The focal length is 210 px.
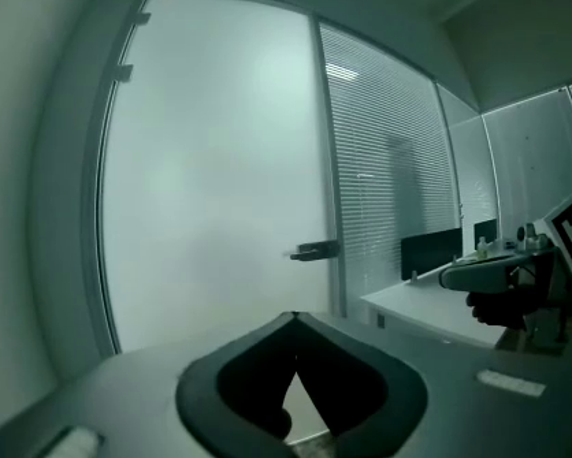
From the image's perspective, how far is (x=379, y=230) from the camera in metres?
0.971

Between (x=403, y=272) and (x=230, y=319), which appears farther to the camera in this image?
(x=403, y=272)

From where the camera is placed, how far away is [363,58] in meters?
1.006

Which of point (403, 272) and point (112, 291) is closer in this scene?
point (112, 291)

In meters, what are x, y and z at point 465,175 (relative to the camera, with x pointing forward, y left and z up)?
(1.407, -1.569, 0.448)

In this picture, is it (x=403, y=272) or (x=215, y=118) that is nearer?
(x=215, y=118)

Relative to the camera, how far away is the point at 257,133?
2.495 feet

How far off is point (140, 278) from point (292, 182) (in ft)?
2.133

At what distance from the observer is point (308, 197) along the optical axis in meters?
0.832

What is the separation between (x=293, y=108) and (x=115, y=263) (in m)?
0.909

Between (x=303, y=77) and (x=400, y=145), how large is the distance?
2.254ft

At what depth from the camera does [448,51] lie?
1593 mm

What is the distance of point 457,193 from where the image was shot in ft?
4.338

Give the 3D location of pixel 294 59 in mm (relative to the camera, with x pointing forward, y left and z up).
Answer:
(826, -36, 829)

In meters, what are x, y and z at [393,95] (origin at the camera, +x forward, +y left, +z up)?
(1.083, -0.693, 0.866)

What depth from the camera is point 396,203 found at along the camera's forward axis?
102.8 cm

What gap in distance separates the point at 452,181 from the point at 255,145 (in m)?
1.507

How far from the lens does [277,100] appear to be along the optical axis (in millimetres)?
792

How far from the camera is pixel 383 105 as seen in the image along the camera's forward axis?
1038mm

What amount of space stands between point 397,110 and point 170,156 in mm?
1297

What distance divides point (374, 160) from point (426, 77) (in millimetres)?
1242
